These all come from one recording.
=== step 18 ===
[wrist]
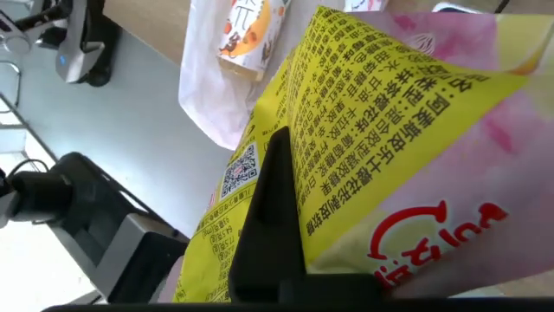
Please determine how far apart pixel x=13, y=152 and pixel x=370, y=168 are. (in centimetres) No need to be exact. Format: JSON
{"estimate_cm": 334}
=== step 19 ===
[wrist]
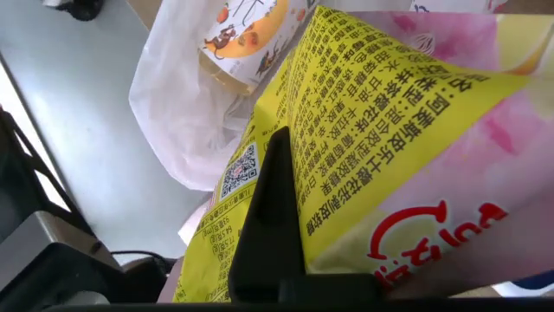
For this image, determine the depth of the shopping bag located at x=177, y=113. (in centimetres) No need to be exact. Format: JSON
{"estimate_cm": 27}
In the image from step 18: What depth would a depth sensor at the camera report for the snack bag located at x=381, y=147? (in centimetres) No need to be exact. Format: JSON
{"estimate_cm": 6}
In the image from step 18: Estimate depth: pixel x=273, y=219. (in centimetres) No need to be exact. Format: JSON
{"estimate_cm": 8}
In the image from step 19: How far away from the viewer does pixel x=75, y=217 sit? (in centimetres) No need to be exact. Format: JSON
{"estimate_cm": 37}
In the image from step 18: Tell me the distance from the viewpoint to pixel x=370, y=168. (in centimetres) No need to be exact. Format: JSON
{"estimate_cm": 6}
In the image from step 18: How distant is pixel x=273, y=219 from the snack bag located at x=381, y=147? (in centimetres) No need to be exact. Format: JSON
{"estimate_cm": 4}
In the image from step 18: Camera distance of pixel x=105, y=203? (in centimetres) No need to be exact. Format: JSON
{"estimate_cm": 49}
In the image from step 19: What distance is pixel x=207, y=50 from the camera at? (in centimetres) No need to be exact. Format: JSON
{"estimate_cm": 26}
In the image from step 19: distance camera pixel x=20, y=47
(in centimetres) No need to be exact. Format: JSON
{"estimate_cm": 191}
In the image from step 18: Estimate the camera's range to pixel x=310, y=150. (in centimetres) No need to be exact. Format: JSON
{"estimate_cm": 8}
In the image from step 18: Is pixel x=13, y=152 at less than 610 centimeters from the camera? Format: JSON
{"estimate": true}
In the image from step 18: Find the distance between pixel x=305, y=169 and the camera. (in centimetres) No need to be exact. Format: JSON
{"estimate_cm": 8}
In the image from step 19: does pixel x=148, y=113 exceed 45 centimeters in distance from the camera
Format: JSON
{"estimate": false}
